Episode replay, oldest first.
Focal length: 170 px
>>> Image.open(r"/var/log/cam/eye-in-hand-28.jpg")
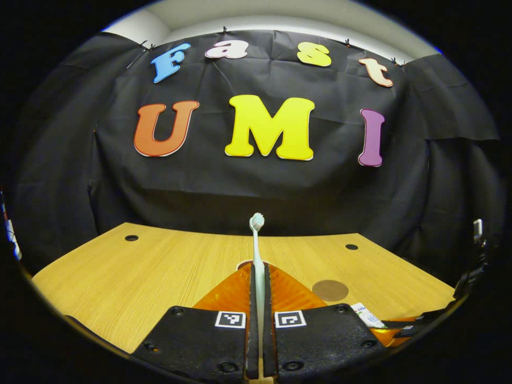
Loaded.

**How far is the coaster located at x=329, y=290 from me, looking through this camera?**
Estimated at 12.2 inches.

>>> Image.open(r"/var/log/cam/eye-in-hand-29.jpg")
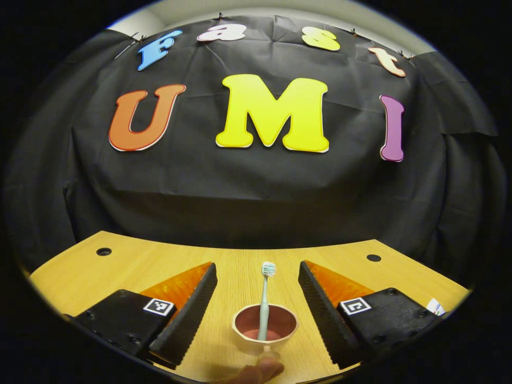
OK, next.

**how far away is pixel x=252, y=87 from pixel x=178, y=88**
Straight line: 9.9 inches.

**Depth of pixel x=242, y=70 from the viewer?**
Around 17.2 inches.

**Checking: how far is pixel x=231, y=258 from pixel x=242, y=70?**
That's roughly 26.3 inches.

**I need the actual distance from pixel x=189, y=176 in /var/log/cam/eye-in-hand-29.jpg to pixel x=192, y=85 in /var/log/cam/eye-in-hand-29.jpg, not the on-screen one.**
It's about 14.0 inches.

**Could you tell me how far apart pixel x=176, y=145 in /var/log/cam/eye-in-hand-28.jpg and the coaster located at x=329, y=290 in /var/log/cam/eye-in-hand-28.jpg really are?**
It's about 29.0 inches.

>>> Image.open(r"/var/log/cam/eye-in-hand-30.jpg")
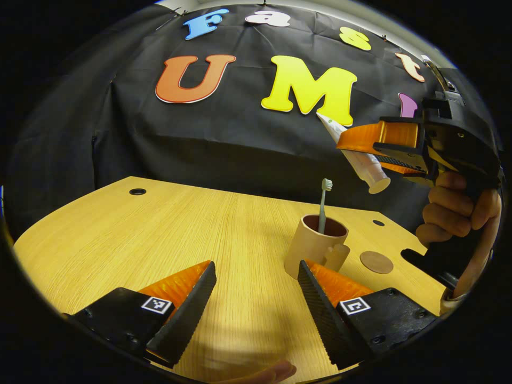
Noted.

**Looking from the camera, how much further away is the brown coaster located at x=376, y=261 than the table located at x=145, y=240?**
The brown coaster located at x=376, y=261 sits 1.4 inches further back.

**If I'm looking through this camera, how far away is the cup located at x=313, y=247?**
I'd estimate 8.0 inches.

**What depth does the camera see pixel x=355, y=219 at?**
Somewhere near 19.8 inches.

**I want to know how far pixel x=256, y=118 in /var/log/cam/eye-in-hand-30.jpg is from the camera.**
Somewhere near 20.6 inches.

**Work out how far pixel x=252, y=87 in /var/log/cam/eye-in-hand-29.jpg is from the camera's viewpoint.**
The depth is 17.6 inches.

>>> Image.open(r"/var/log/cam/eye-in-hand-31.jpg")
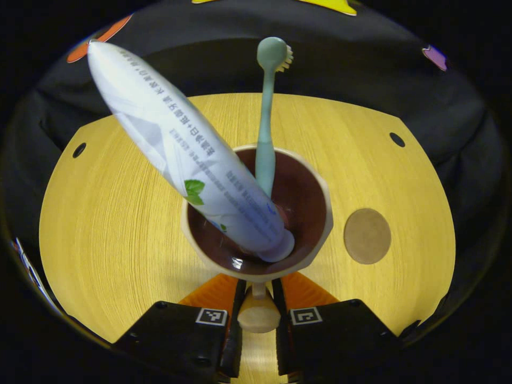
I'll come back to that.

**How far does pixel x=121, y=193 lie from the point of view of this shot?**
Somewhere near 9.9 inches.

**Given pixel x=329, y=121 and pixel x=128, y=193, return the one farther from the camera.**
Pixel x=329, y=121 is further.

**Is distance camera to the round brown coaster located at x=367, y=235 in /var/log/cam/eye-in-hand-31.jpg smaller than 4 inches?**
Nope.

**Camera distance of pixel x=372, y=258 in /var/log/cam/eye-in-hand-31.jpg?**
It's roughly 8.4 inches from the lens.

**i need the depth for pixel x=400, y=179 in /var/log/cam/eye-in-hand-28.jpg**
Pixel x=400, y=179 in /var/log/cam/eye-in-hand-28.jpg sits about 23.2 inches away.

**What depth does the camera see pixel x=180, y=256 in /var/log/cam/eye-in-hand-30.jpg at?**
Roughly 8.9 inches.

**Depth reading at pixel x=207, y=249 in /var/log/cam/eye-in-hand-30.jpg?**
10.2 inches or so.

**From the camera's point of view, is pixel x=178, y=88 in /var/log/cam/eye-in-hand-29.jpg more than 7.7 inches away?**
Yep.

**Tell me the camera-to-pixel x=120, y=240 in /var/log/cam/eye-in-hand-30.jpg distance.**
Roughly 8.3 inches.

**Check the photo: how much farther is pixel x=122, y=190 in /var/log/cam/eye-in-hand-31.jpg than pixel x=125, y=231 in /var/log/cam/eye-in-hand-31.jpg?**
By about 1.3 inches.

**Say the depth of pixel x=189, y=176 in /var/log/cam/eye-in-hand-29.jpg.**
About 18.3 inches from the camera.

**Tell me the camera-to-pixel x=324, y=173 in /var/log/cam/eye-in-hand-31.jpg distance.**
It's about 11.2 inches away.

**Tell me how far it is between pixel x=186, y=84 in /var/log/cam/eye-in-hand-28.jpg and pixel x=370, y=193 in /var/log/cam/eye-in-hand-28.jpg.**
Roughly 39.1 inches in a straight line.

